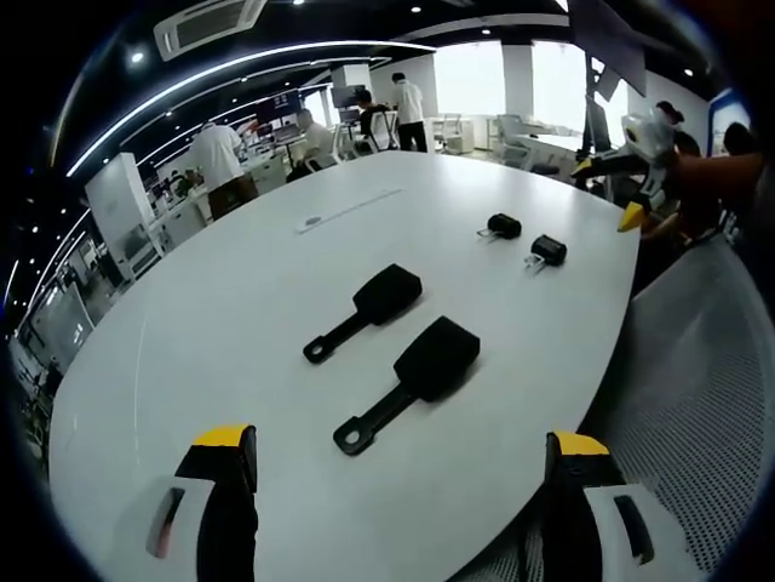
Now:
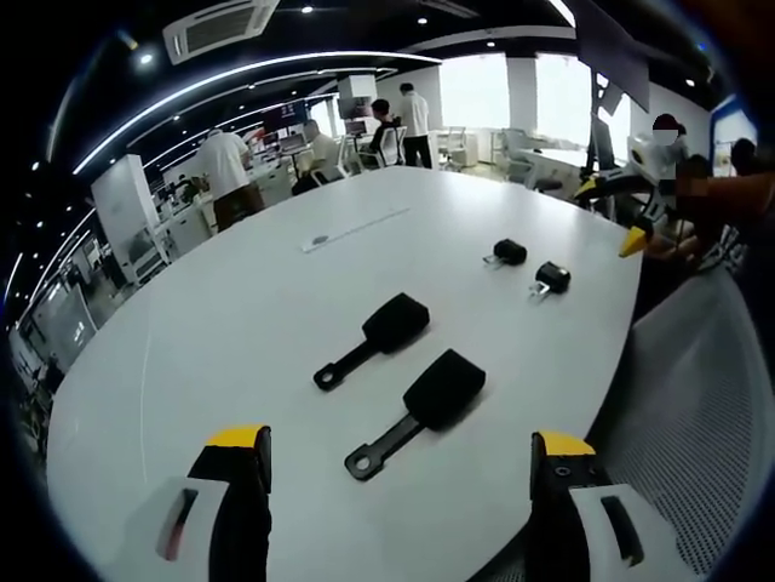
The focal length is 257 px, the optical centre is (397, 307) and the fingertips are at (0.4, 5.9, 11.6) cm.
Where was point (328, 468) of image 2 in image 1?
[317, 442]
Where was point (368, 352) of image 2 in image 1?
[359, 323]
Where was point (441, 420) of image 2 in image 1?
[435, 390]
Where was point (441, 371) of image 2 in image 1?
[433, 339]
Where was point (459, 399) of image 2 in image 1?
[453, 368]
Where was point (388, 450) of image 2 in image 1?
[378, 422]
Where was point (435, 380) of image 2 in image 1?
[428, 349]
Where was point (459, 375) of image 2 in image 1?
[452, 343]
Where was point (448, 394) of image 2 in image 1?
[442, 363]
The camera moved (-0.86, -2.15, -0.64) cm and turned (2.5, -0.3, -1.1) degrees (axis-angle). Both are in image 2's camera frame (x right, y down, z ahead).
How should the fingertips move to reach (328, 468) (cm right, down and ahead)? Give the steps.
Same point in image 1: (317, 442)
Lens distortion: large, but it has little effect on this depth
Without the rotation = (317, 442) rotated by (-2.5, 0.3, 1.1) degrees = (314, 455)
Disparity in x = 314 − 328 = -14 px
Pixels from centre = 314 − 397 = -83 px
Depth = (focal length × move right − pixels from centre × move ahead) / disparity = (257 × (-0.86) − (-83) × (-0.64)) / (-14) = (-221.02 − 53.12) / (-14) = -274.14 / (-14) = 19.6 cm
Right of the camera ≈ -6.4 cm
Down from the camera ≈ 14.8 cm
From the fingertips = (right, down, depth) − fingertips = (-6.4, 14.8, 19.6) − (0.4, 5.9, 11.6) = (-6.8, 8.9, 8.0) cm
Between the fingers? no
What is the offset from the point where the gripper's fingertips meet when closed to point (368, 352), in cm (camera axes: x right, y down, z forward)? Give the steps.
Same point in image 1: (359, 323)
Lens distortion: small
Without the rotation = (359, 323) rotated by (-2.5, 0.3, 1.1) degrees = (360, 334)
Disparity in y = 334 − 352 = -18 px
Pixels from centre = 334 − 307 = 27 px
Depth = (focal length × move down − pixels from centre × move ahead) / disparity = (257 × (-2.15) − 27 × (-0.64)) / (-18) = (-552.55 − (-17.28)) / (-18) = -535.27 / (-18) = 29.7 cm
Right of the camera = (x − centre x) × depth / focal length = (368 − 397) × 29.7 / 257 = -3.4 cm
Down from the camera = (y − centre y) × depth / focal length = (352 − 307) × 29.7 / 257 = 5.2 cm
From the fingertips = (right, down, depth) − fingertips = (-3.4, 5.2, 29.7) − (0.4, 5.9, 11.6) = (-3.8, -0.7, 18.1) cm
Between the fingers? no
